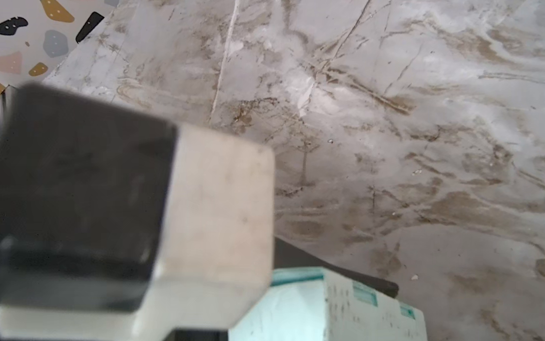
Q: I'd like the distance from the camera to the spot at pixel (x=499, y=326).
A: 0.145 metres.
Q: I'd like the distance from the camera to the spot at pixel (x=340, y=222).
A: 0.207 metres.
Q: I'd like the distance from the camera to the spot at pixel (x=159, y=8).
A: 0.441 metres.
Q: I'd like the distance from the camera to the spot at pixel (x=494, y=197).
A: 0.169 metres.
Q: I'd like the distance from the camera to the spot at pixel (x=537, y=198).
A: 0.159 metres.
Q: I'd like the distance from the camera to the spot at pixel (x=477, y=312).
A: 0.152 metres.
